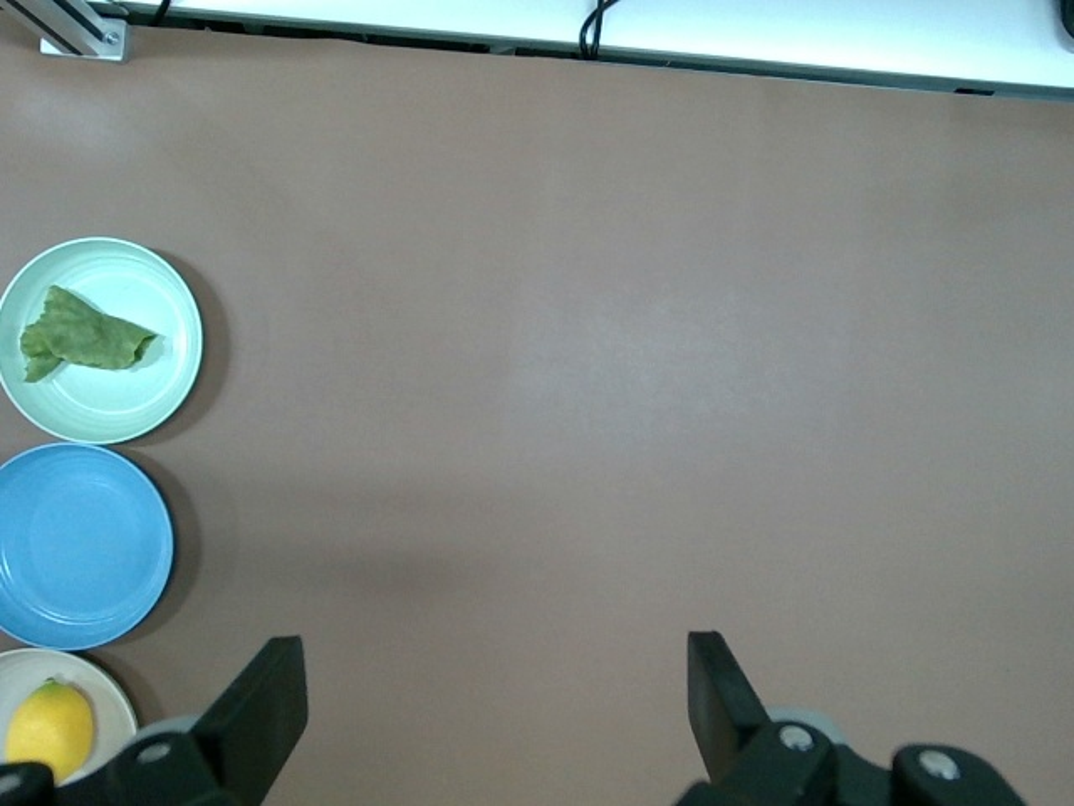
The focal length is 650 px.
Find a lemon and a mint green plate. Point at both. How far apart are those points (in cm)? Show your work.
Lemon: at (51, 731), depth ≈ 58.8 cm
Mint green plate: at (103, 407), depth ≈ 63.3 cm
Offset across the image ≈ 29.6 cm
Depth offset = 63.3 - 58.8 = 4.5 cm
Distance = √(offset across the image² + depth offset²) = √(29.6² + 4.5²) = 29.9 cm
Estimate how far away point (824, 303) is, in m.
0.643
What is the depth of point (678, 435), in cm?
64.2
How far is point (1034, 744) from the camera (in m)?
0.640
